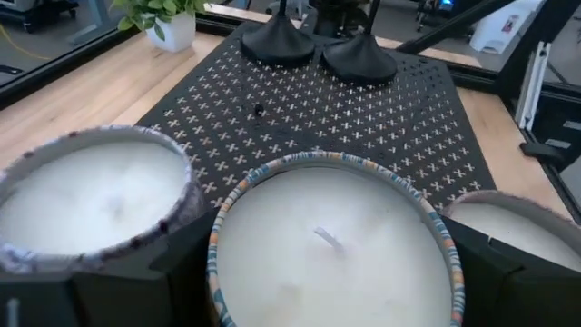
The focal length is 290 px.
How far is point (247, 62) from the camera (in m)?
0.249
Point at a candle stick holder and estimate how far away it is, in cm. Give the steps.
Pixel: (275, 44)
Opposite edges: (263, 25), (297, 65)
Size in the image = √((297 - 263)² + (65 - 25)²) = 52 px
Actual size ≈ 4.8 cm
Depth = focal length · actual size / size in the image = 290 · 4.8 / 52 = 26.8 cm
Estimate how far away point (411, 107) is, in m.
0.229
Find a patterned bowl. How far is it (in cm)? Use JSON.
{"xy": [23, 260], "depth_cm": 8.3}
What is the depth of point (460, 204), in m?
0.138
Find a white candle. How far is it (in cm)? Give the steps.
Pixel: (364, 277)
Opposite edges: (218, 247), (438, 247)
Size in the image = 438 - 218 = 220 px
Actual size ≈ 6.0 cm
Depth = focal length · actual size / size in the image = 290 · 6.0 / 220 = 7.9 cm
